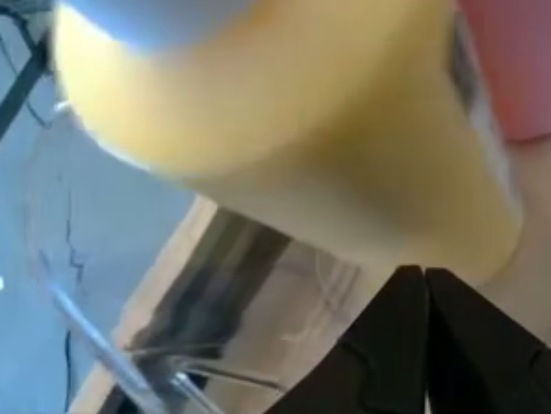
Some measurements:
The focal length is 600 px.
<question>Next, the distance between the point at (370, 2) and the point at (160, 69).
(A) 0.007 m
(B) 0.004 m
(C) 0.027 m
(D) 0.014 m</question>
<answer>C</answer>
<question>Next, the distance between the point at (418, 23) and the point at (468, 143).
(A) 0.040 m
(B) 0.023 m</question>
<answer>A</answer>
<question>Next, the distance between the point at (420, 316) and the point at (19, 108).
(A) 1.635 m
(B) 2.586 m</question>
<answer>A</answer>
